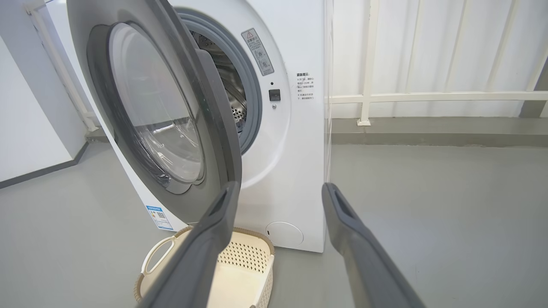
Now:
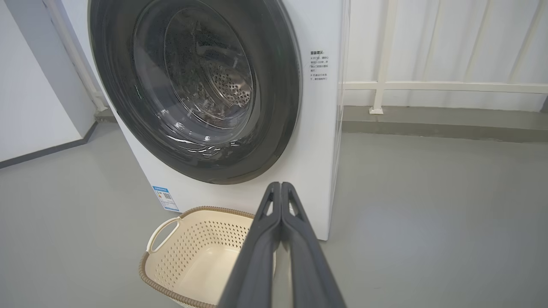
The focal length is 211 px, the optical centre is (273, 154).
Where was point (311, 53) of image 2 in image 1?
[298, 75]
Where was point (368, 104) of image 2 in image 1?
[355, 116]
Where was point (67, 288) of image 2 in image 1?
out of view
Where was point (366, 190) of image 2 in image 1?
[358, 200]
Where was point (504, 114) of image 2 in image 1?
[485, 120]
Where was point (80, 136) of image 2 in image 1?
[71, 157]
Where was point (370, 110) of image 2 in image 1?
[358, 122]
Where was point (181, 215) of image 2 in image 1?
[176, 234]
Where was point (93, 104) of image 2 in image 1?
[83, 125]
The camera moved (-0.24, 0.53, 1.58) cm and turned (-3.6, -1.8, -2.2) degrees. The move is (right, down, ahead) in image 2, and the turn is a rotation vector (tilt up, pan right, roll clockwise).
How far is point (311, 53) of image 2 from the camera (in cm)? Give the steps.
Match in image 1: (298, 75)
Lens distortion: small
Corrected for the turn = (298, 75) rotated by (3.6, 1.8, 2.2) degrees = (309, 60)
Shift in y = 60 - 53 = 7 px, too small to triangulate
Depth ≈ 33.6 cm
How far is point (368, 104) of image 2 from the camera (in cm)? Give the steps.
Match in image 1: (355, 116)
Lens distortion: small
Corrected for the turn = (355, 116) rotated by (3.6, 1.8, 2.2) degrees = (366, 105)
Shift in x = 366 - 368 = -2 px, too small to triangulate
Depth ≈ 115.1 cm
